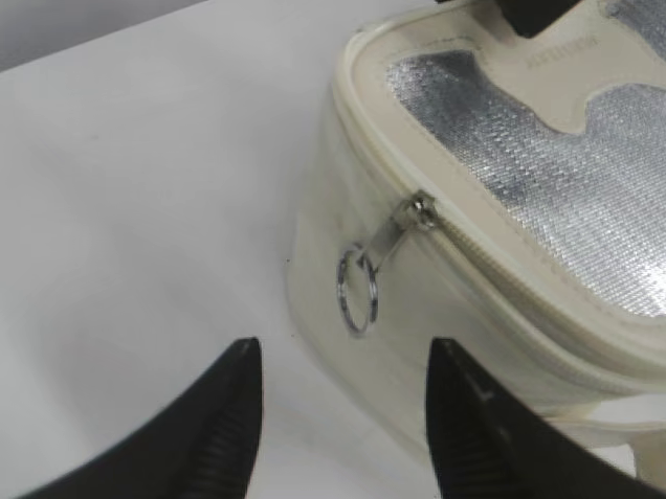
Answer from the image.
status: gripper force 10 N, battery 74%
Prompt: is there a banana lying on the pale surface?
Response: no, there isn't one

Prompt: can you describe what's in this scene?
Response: a cream-coloured pouch or case sits open on a plain pale surface, showing a grey textured lining. it has a metal zipper pull with a ring hanging off its side. two dark gripper fingers reach in from the bottom, with another dark shape at the top.

Prompt: Estimate the camera's range to the spot at pixel (612, 415). (in centimetres)
Response: 26.2

Prompt: How much distance separates the camera from the zipper at (422, 211)? (in centimetres)
Response: 14.2

Prompt: distance from camera to the spot at pixel (51, 284)? (in centimetres)
Response: 26.5

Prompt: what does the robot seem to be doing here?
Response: it looks like it's reaching for the ring on the zipper pull, probably to open or close the pouch.

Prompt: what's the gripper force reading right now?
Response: the gripper force is 10 N.

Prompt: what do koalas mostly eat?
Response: koalas mostly eat eucalyptus leaves.

